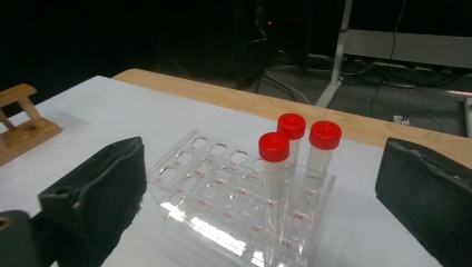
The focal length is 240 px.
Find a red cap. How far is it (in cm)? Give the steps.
Location: (274, 150)
Opposite edges: (259, 147), (288, 147)
Size in pixels = 288 − 259 = 29 px
True size ≈ 1.9 cm
Depth = focal length × true size / size in pixels = 240 × 1.9 / 29 = 15.7 cm
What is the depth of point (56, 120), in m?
0.447
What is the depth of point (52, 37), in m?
1.057
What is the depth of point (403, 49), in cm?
138.5
